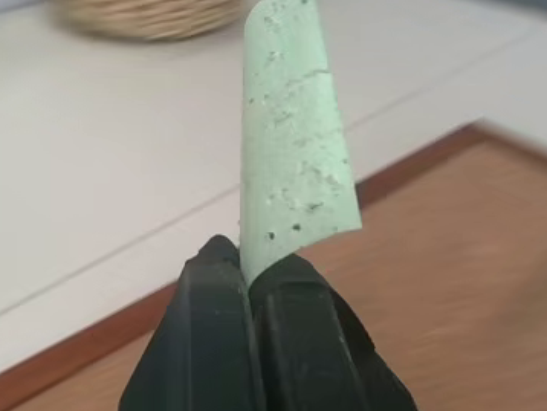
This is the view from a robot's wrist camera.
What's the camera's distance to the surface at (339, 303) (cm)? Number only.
7.5
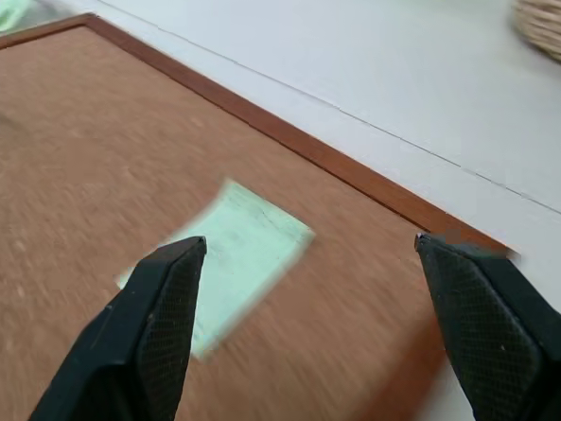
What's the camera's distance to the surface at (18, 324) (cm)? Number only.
14.2
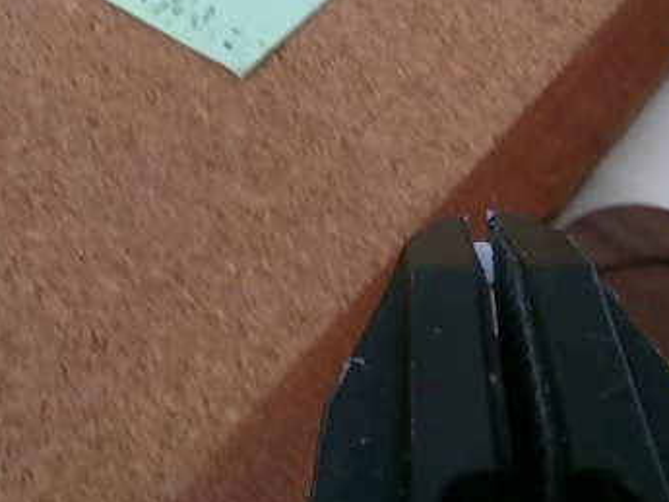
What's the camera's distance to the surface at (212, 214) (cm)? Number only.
15.4
